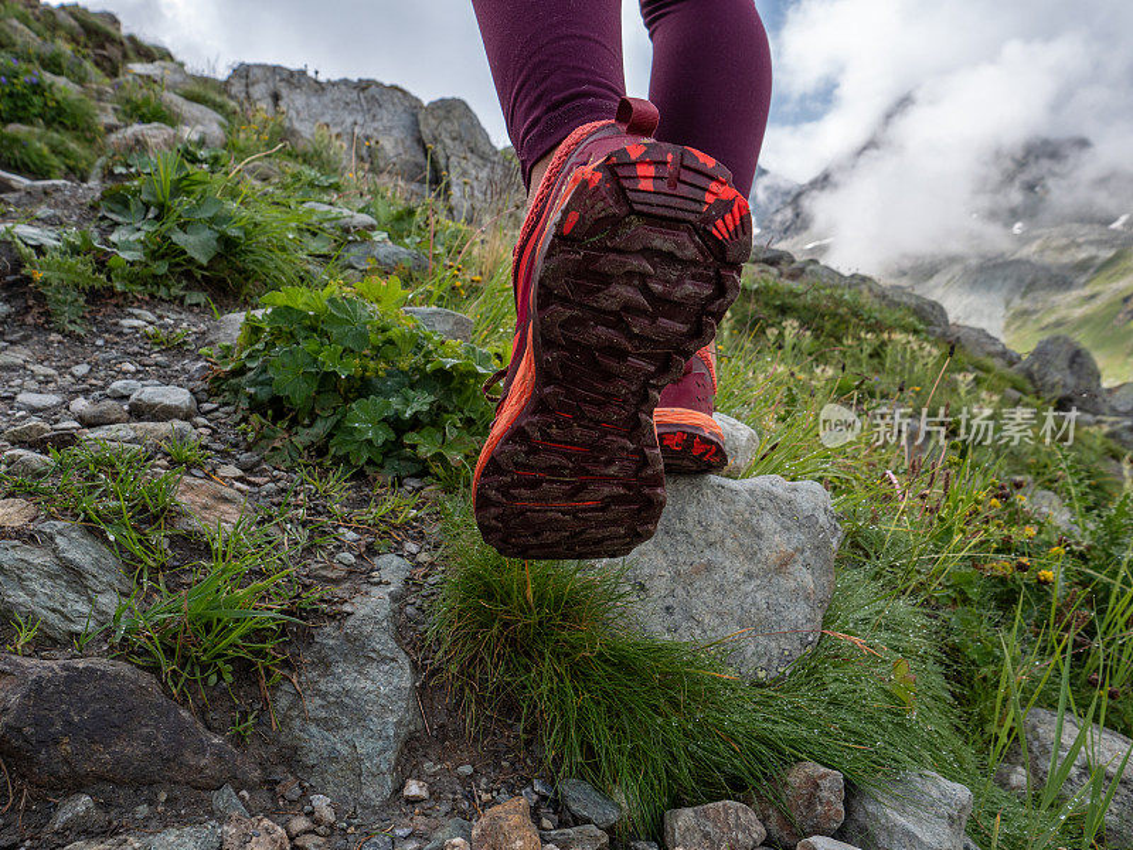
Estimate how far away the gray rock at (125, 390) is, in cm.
68.3
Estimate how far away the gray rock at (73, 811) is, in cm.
37.2
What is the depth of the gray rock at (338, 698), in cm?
46.6
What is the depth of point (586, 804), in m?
0.481
